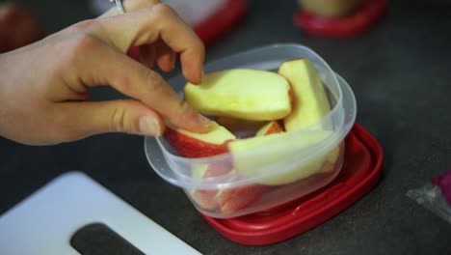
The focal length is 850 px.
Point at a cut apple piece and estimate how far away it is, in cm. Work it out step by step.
Location: (279, 155)
Endpoints: (233, 158), (338, 152)
Size in pixels = sqrt((338 - 233)**2 + (158 - 152)**2) = 105 px
Actual size ~ 6.9 cm
Distance from the camera = focal length * actual size / size in pixels = 850 * 6.9 / 105 = 55.9 cm
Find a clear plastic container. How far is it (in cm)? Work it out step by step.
Location: (264, 160)
Endpoints: (187, 193), (353, 97)
Size in pixels = sqrt((353 - 187)**2 + (193 - 97)**2) = 192 px
Actual size ~ 13.0 cm
Distance from the camera = focal length * actual size / size in pixels = 850 * 13.0 / 192 = 57.6 cm
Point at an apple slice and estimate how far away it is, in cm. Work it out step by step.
Location: (241, 95)
Endpoints: (184, 92), (289, 97)
Size in pixels = sqrt((289 - 184)**2 + (97 - 92)**2) = 105 px
Actual size ~ 7.4 cm
Distance from the camera = focal length * actual size / size in pixels = 850 * 7.4 / 105 = 59.9 cm
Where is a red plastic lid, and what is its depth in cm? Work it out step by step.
Location: (313, 202)
Endpoints: (234, 240), (383, 155)
Size in pixels = sqrt((383 - 234)**2 + (240 - 155)**2) = 172 px
Actual size ~ 12.0 cm
Distance from the camera = focal length * actual size / size in pixels = 850 * 12.0 / 172 = 59.3 cm
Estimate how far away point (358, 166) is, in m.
0.61
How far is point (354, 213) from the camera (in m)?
0.60
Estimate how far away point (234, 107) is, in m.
0.60
